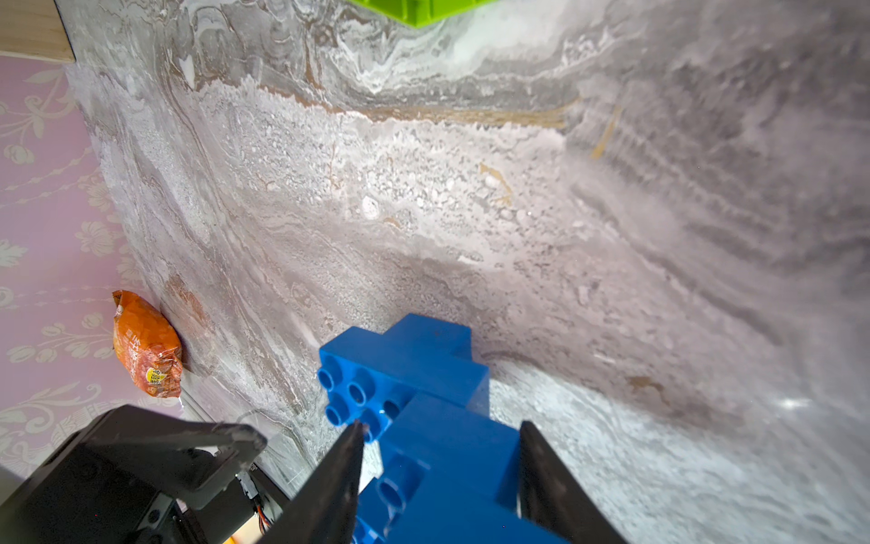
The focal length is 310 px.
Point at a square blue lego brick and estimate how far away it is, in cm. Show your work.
Pixel: (442, 437)
Endpoints: (379, 445), (518, 455)
Span in the image = sqrt((518 - 379)**2 + (455 - 445)**2) = 139 px
Real span ~ 3.6 cm
Distance from the camera = focal length * real span / span in the image = 310 * 3.6 / 139 = 8.0 cm
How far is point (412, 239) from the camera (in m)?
0.131
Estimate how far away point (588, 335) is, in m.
0.099
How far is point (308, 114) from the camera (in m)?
0.147
